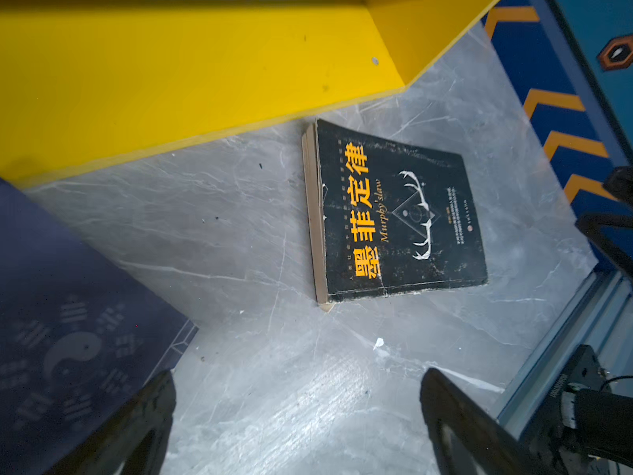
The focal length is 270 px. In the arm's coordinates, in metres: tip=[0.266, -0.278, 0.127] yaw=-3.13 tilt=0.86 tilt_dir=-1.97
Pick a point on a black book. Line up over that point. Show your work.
Black book: pixel (395, 231)
Spot straight below the gripper: (232, 355)
Gap right in the picture: about 0.145 m
Gap up in the picture: about 0.097 m
Picture right, in the arm's axes = (cos(yaw), sin(yaw)) = (cos(-3.13), sin(-3.13)) = (-1.000, -0.012)
Picture up, in the arm's axes = (-sin(yaw), cos(yaw)) = (0.012, -1.000)
Move = gap right * picture right + gap up * picture up = 0.145 * (-1.000, -0.012) + 0.097 * (0.012, -1.000) = (-0.144, -0.099) m
Target = tip + move = (0.266, -0.278) + (-0.144, -0.099) = (0.122, -0.377) m
Length of the move = sqrt((-0.144)^2 + (-0.099)^2) = 0.175 m
Lined up before moving (within 0.02 m)? 0.175 >= 0.02, so no
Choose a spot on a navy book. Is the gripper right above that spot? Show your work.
Navy book: pixel (52, 335)
Spot straight below the gripper: (232, 355)
Gap right in the picture: about -0.095 m
Gap up in the picture: about 0.015 m
Picture right, in the arm's axes = (cos(yaw), sin(yaw)) = (cos(-3.13), sin(-3.13)) = (-1.000, -0.012)
Picture up, in the arm's axes = (-sin(yaw), cos(yaw)) = (0.012, -1.000)
Move = gap right * picture right + gap up * picture up = -0.095 * (-1.000, -0.012) + 0.015 * (0.012, -1.000) = (0.095, -0.014) m
Target = tip + move = (0.266, -0.278) + (0.095, -0.014) = (0.361, -0.292) m
Length of the move = sqrt(0.095^2 + (-0.014)^2) = 0.096 m
Lined up (within 0.02 m)? 0.096 >= 0.02, so no
